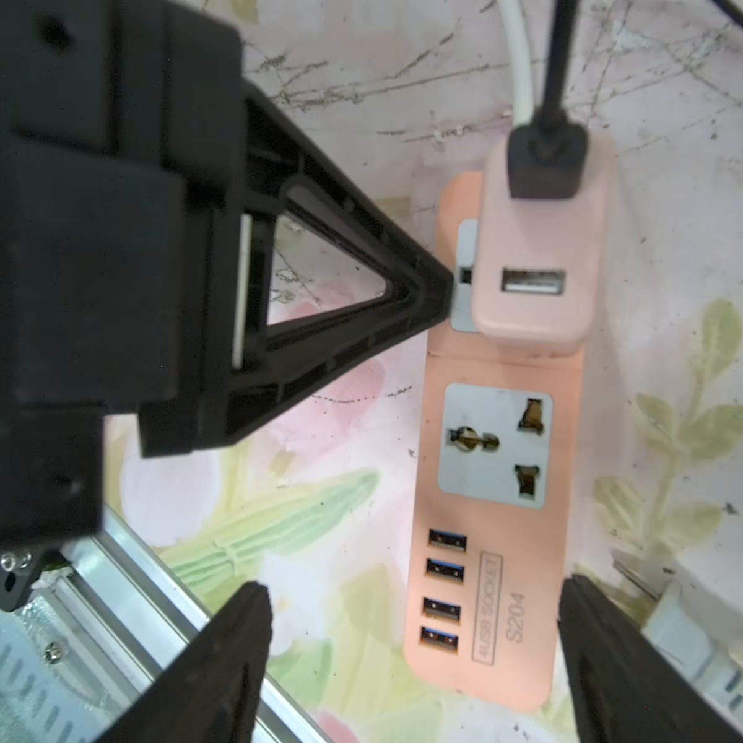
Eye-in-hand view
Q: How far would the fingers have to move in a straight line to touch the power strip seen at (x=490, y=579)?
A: 4.9 centimetres
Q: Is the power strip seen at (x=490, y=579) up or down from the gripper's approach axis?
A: down
